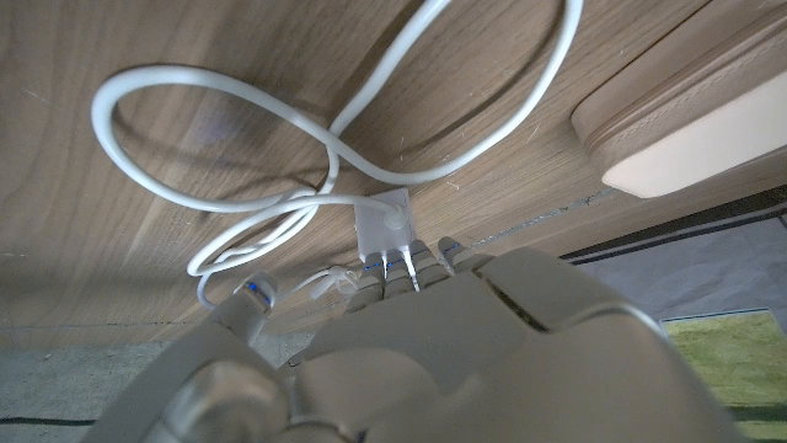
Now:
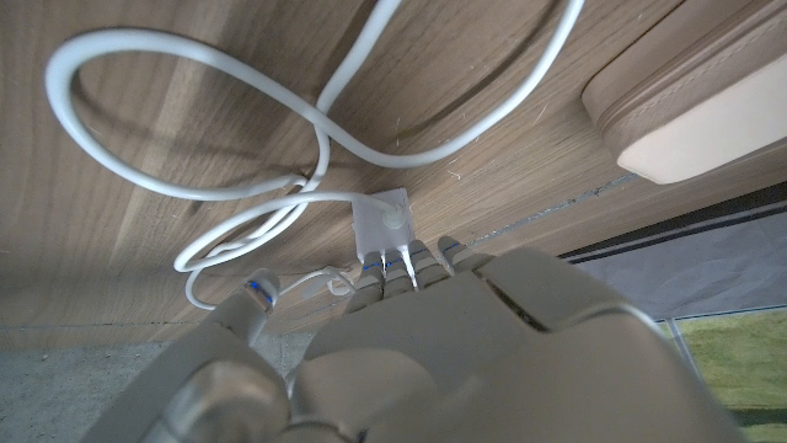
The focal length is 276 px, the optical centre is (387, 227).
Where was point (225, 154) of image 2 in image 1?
[242, 168]
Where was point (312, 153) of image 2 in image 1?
[322, 167]
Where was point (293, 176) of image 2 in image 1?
[303, 188]
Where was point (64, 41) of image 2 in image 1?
[109, 76]
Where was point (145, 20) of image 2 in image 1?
[182, 58]
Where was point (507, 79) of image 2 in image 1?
[502, 104]
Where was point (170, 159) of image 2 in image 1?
[190, 173]
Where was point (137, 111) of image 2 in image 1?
[165, 132]
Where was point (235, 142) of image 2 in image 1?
[252, 158]
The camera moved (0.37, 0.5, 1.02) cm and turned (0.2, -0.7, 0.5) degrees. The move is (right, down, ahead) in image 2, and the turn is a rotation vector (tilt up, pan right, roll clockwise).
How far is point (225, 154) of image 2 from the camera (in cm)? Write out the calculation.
In image 1: (242, 168)
Lens distortion: small
Without the rotation = (242, 168) rotated by (-0.2, 0.7, -0.5) degrees = (246, 171)
Parallax in x = 246 - 225 = 21 px
Pixels from centre = 246 - 387 = -141 px
Depth = (focal length * move right - pixels from centre * move ahead) / parallax = (276 * 0.37 - (-141) * 1.02) / 21 = (102.12 - (-143.82)) / 21 = 245.94 / 21 = 11.7 cm
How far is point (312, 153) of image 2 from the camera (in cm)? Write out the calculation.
In image 1: (322, 167)
Lens distortion: small
Without the rotation = (322, 167) rotated by (-0.2, 0.7, -0.5) degrees = (325, 169)
Parallax in y = 169 - 153 = 16 px
Pixels from centre = 169 - 227 = -58 px
Depth = (focal length * move down - pixels from centre * move ahead) / parallax = (276 * 0.5 - (-58) * 1.02) / 16 = (138 - (-59.16)) / 16 = 197.16 / 16 = 12.3 cm
